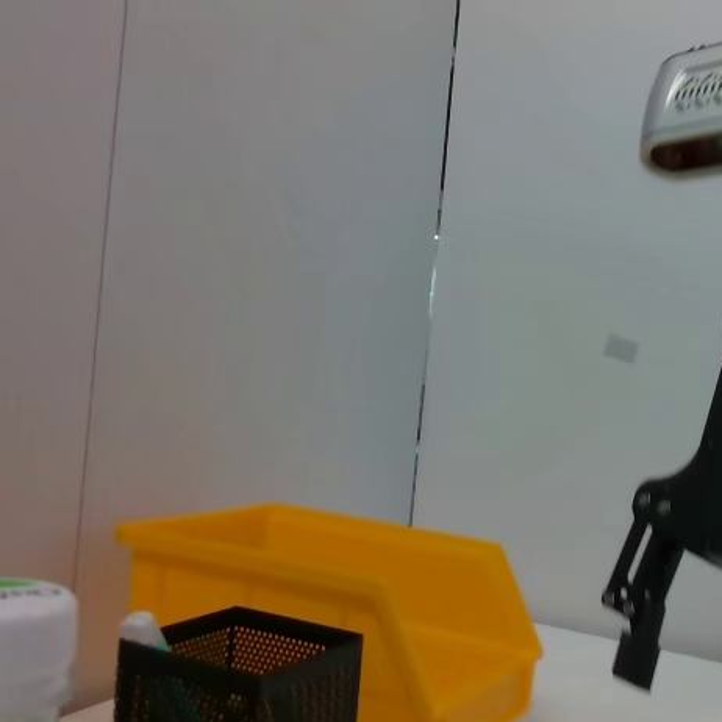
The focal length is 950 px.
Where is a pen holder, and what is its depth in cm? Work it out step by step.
Position in the image: (247, 679)
Endpoints: (117, 679), (360, 679)
Size in the image = 360 - 117 = 243 px
True size ≈ 9.5 cm
Depth = focal length × true size / size in the image = 950 × 9.5 / 243 = 37.1 cm
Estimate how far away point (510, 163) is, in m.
0.920
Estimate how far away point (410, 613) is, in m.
0.609
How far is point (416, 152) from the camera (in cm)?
90.5
